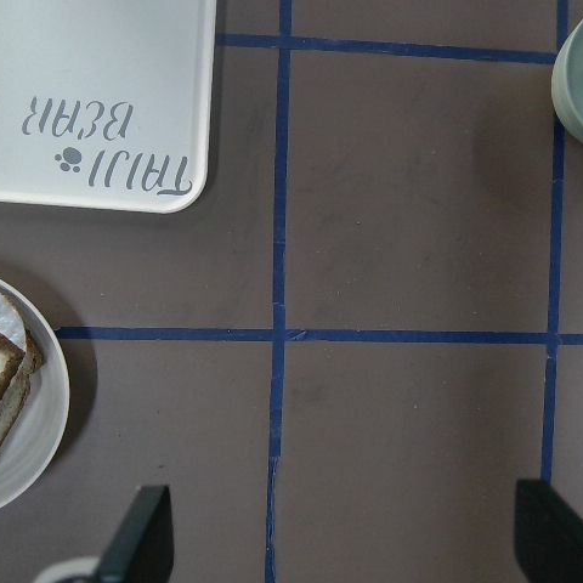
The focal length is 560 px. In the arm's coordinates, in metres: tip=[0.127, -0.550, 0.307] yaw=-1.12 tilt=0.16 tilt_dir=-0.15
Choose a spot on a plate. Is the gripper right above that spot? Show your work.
Plate: at (32, 442)
Where the gripper would land: (280, 370)
Offset right in the image ≈ -0.198 m
Offset up in the image ≈ -0.051 m
Image right, in the arm's axes = (cos(yaw), sin(yaw)) = (cos(-1.12), sin(-1.12)) = (0.436, -0.900)
Image up, in the arm's axes = (-sin(yaw), cos(yaw)) = (0.900, 0.436)
Move = offset right · image right + offset up · image up = -0.198 · (0.436, -0.900) + (-0.051) · (0.900, 0.436) = (-0.132, 0.156) m
Goal = tip + move = (0.127, -0.550) + (-0.132, 0.156) = (-0.005, -0.394) m
Distance to move = √((-0.132)² + 0.156²) = 0.204 m
Lined up (within 0.02 m)? 0.204 ≥ 0.02, so no
